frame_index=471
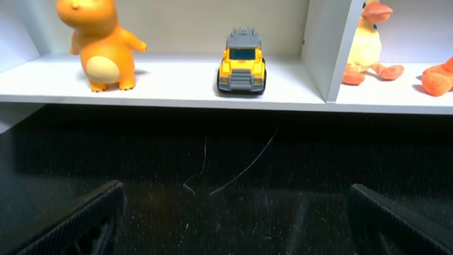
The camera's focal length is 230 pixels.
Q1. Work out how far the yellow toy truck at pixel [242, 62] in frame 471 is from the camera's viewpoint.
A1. 28.4 cm

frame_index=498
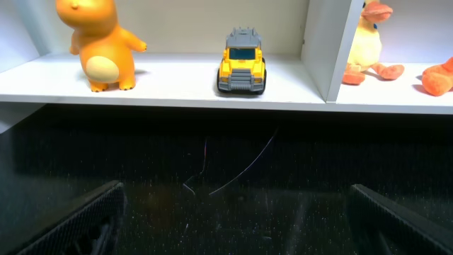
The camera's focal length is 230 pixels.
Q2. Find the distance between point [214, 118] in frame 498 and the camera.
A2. 43.7 cm

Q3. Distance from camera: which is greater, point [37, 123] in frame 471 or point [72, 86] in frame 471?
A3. Point [37, 123] in frame 471

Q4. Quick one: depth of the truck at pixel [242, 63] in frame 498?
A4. 28.2 cm

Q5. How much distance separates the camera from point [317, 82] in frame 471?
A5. 32.6 cm

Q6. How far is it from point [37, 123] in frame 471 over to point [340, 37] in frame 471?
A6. 52.2 cm

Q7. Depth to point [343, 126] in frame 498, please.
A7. 41.0 cm

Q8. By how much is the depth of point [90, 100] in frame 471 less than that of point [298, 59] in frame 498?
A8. 10.5 cm

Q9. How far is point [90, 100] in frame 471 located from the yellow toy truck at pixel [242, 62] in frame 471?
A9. 21.4 cm

